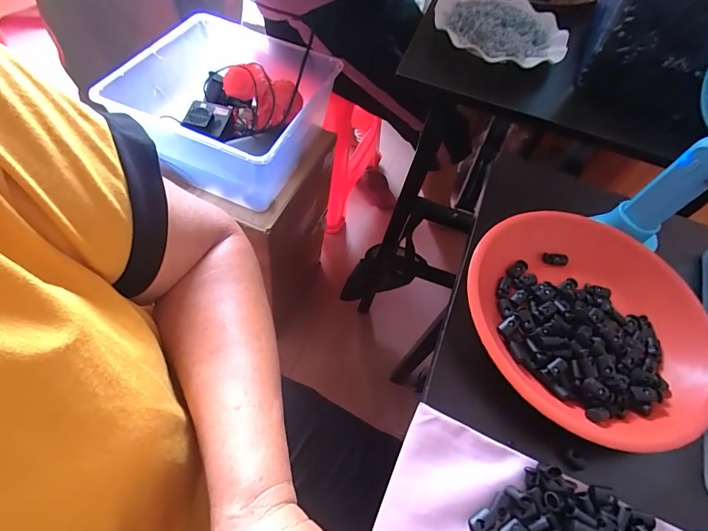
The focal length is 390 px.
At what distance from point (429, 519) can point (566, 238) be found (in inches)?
10.29

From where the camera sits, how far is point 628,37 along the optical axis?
0.49m

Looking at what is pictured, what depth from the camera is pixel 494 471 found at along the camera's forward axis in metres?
0.26

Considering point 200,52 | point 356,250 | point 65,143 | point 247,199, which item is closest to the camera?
point 65,143

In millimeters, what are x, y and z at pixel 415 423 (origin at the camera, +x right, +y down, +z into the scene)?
(41, 108, 268)

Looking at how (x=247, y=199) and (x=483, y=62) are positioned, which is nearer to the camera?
(x=483, y=62)

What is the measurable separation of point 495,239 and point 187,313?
0.26 meters

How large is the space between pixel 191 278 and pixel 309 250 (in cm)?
77.5

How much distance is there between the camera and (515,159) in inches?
26.22

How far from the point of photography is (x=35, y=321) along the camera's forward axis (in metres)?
0.15

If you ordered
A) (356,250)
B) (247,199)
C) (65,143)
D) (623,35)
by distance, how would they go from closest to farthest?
(65,143) → (623,35) → (247,199) → (356,250)

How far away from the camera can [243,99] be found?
759mm

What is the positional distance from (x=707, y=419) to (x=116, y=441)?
0.36m

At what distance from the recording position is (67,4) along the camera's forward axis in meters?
1.04

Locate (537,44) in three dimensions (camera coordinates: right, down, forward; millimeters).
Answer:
(249, -302, 537)

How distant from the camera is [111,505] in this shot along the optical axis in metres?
0.18

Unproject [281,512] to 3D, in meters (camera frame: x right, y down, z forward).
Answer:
(-0.035, 0.119, 0.186)

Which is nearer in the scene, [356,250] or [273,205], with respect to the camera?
[273,205]

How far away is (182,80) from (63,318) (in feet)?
2.38

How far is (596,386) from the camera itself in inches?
11.05

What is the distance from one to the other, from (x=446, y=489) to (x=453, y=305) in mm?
134

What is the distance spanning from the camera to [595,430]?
0.26 m

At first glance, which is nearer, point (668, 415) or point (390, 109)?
point (668, 415)
